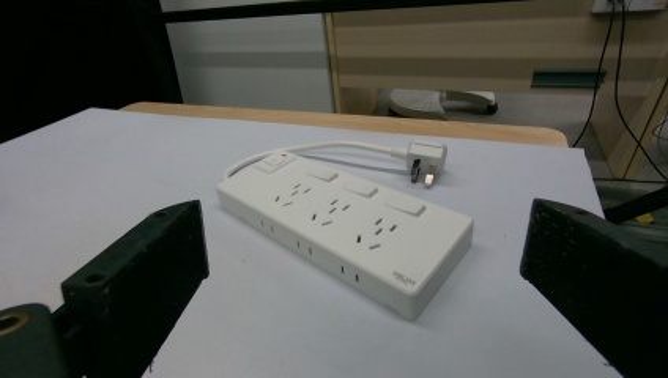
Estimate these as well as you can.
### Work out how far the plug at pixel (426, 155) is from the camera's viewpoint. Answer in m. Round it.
About 0.32 m.

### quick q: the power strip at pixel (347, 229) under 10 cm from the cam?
No.

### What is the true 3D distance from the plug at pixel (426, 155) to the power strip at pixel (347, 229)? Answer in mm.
About 118 mm.

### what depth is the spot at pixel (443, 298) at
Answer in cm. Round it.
About 22 cm.

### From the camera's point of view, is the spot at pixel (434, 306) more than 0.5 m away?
No.

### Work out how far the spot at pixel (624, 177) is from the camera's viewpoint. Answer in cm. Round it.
About 132 cm.

